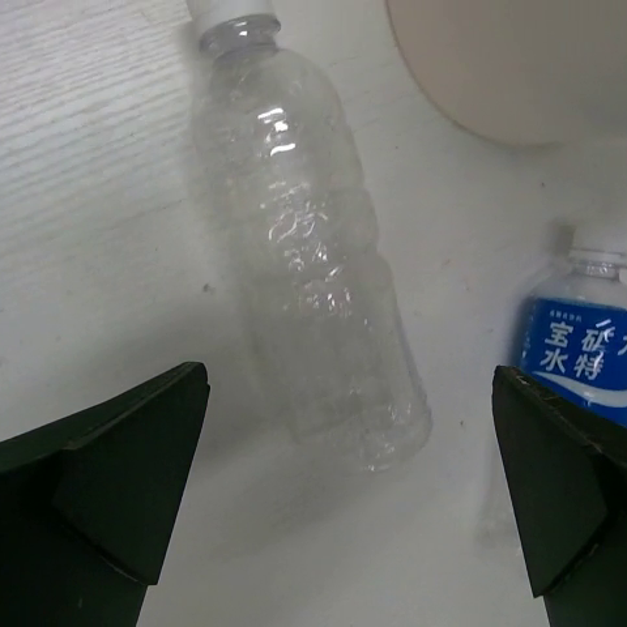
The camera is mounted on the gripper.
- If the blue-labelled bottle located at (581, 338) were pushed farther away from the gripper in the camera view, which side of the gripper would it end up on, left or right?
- Right.
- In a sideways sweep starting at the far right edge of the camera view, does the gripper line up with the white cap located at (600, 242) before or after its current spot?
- Before.
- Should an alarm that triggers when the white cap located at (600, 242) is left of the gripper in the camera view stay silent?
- Yes.
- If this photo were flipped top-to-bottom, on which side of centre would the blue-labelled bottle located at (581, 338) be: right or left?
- Right.
